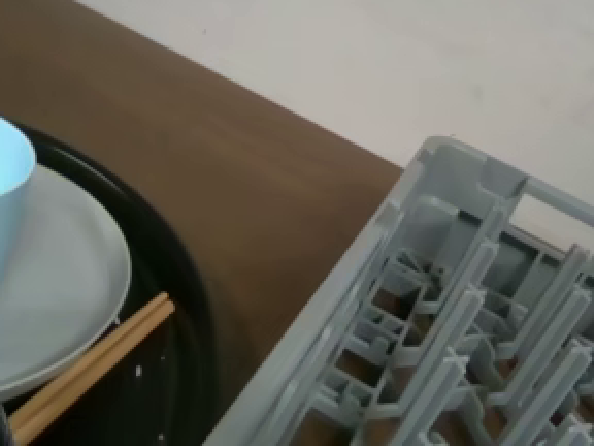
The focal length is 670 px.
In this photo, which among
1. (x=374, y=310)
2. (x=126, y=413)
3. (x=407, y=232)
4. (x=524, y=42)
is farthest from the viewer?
(x=524, y=42)

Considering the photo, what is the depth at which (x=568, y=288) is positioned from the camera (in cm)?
43.7

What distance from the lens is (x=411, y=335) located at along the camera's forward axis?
0.398 metres

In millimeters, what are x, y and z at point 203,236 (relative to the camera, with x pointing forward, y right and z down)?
(441, -60, 8)

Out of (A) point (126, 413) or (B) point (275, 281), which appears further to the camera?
(B) point (275, 281)

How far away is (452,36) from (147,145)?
280 millimetres

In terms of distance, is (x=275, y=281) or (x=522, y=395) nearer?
(x=522, y=395)

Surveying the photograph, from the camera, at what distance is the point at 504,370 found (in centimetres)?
40.8

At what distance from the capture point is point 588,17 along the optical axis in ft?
1.743

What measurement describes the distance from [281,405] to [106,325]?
0.138 m

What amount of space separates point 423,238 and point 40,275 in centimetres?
24.2

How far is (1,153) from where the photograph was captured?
288 millimetres

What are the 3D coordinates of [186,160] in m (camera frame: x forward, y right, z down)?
(0.516, -0.084, -0.049)

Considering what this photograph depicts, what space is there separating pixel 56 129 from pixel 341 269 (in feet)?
0.995

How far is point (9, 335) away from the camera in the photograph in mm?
315

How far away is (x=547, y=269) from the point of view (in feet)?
1.502

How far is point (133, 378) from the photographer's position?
1.050 feet

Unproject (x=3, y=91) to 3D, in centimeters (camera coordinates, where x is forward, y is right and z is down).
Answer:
(50.7, -22.0, -9.9)

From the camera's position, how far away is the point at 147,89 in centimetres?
59.2

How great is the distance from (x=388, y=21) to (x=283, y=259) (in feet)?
0.877

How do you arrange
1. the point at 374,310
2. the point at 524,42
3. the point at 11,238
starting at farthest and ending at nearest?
the point at 524,42, the point at 374,310, the point at 11,238
